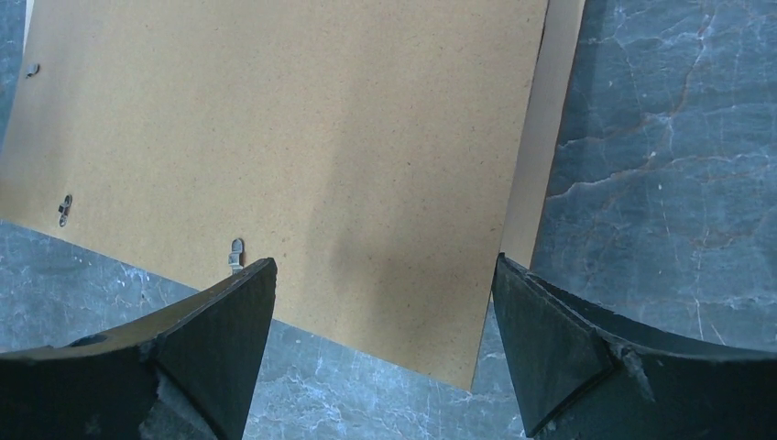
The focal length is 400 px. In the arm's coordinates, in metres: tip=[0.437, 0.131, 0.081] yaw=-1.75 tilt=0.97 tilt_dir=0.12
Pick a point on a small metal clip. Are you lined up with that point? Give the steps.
Small metal clip: pixel (235, 256)
Where the gripper would land, going straight down: (396, 262)
Error right in the picture ~ -0.089 m
Error up in the picture ~ 0.000 m
Picture right, in the arm's axes = (cos(yaw), sin(yaw)) = (cos(-1.75), sin(-1.75)) = (-0.178, -0.984)
Picture up, in the arm's axes = (-sin(yaw), cos(yaw)) = (0.984, -0.178)
Move = error right * picture right + error up * picture up = -0.089 * (-0.178, -0.984) + 0.000 * (0.984, -0.178) = (0.016, 0.088) m
Target = tip + move = (0.437, 0.131) + (0.016, 0.088) = (0.453, 0.219) m
Distance to move = sqrt(0.016**2 + 0.088**2) = 0.089 m
Lined up (within 0.02 m)? 0.089 >= 0.02, so no
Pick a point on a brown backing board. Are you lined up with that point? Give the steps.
Brown backing board: pixel (295, 126)
Where the gripper would land, going straight down: (396, 262)
Error right in the picture ~ -0.056 m
Error up in the picture ~ 0.065 m
Picture right, in the arm's axes = (cos(yaw), sin(yaw)) = (cos(-1.75), sin(-1.75)) = (-0.178, -0.984)
Picture up, in the arm's axes = (-sin(yaw), cos(yaw)) = (0.984, -0.178)
Move = error right * picture right + error up * picture up = -0.056 * (-0.178, -0.984) + 0.065 * (0.984, -0.178) = (0.074, 0.044) m
Target = tip + move = (0.437, 0.131) + (0.074, 0.044) = (0.511, 0.175) m
Distance to move = sqrt(0.074**2 + 0.044**2) = 0.086 m
Lined up (within 0.02 m)? 0.086 >= 0.02, so no
